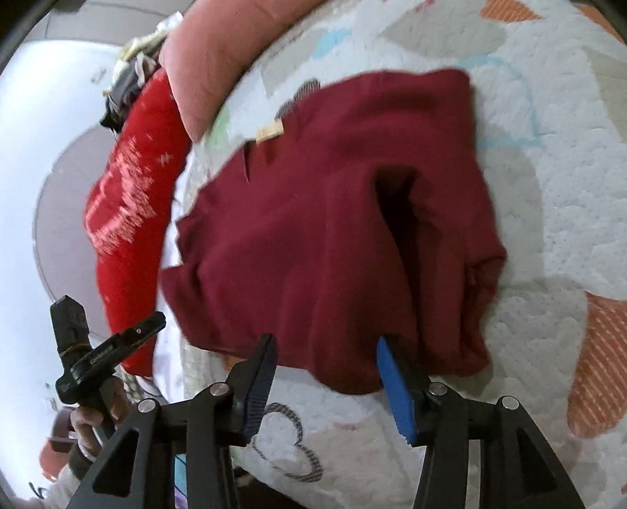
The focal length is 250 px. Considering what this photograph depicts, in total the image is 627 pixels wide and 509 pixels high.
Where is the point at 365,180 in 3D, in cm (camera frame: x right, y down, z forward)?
(2.6, -3.8, 12.4)

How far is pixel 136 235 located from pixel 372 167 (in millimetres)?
565

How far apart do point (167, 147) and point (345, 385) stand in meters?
0.624

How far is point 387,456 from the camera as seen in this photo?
0.473 feet

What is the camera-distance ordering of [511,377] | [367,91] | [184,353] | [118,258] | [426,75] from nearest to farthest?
[511,377] → [426,75] → [367,91] → [184,353] → [118,258]

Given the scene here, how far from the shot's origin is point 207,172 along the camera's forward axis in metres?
0.424

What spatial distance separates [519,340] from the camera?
10.3 cm

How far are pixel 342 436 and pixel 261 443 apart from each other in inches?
5.42

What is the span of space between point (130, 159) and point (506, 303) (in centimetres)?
73.7

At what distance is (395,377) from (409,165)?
111 mm

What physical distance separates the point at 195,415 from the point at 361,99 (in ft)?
0.664

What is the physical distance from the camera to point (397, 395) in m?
0.077

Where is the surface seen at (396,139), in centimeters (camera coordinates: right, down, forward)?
(5.1, -7.3, 14.2)

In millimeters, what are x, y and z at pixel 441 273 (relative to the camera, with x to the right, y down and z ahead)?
(67, 9, 120)

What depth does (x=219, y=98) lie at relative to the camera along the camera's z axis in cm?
37.7

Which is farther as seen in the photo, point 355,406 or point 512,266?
point 355,406

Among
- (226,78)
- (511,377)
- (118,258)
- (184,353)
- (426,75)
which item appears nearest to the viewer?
(511,377)

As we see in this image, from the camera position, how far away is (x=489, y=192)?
0.412 ft

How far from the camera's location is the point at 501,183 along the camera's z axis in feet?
0.393

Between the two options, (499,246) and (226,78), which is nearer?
(499,246)

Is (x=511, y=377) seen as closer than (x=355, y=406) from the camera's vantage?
Yes

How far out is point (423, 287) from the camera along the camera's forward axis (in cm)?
12.6

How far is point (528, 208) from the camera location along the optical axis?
0.351ft
